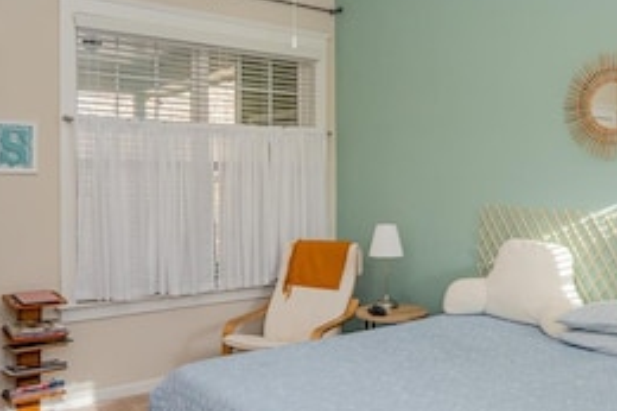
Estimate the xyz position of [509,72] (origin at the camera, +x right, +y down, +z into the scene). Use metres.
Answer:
(1.12, -0.74, 3.65)

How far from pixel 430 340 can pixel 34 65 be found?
8.42 ft

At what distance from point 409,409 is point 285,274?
7.70 feet

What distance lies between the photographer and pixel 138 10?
13.4 feet

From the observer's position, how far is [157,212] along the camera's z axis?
4.13 meters

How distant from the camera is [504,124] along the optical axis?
369cm

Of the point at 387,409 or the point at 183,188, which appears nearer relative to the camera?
the point at 387,409

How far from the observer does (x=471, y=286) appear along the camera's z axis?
353 cm

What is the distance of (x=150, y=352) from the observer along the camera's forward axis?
166 inches

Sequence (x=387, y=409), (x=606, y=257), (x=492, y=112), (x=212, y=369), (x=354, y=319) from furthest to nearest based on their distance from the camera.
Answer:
(x=354, y=319)
(x=492, y=112)
(x=606, y=257)
(x=212, y=369)
(x=387, y=409)

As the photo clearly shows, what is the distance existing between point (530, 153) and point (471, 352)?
1297mm

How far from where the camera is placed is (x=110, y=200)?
3967mm

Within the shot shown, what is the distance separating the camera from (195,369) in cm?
255

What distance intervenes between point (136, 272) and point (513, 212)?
7.27 ft

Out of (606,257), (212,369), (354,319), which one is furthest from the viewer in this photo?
(354,319)

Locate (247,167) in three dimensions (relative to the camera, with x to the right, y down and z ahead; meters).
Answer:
(-0.38, -0.25, 4.48)

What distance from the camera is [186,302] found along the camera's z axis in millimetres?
4345

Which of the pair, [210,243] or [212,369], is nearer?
[212,369]

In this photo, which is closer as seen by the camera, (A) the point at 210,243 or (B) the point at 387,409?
(B) the point at 387,409

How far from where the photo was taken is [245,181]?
4467mm

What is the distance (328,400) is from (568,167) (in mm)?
1908

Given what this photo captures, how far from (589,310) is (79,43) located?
3083 mm

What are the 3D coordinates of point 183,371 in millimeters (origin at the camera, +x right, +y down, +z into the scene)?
(-452, 612, 2544)
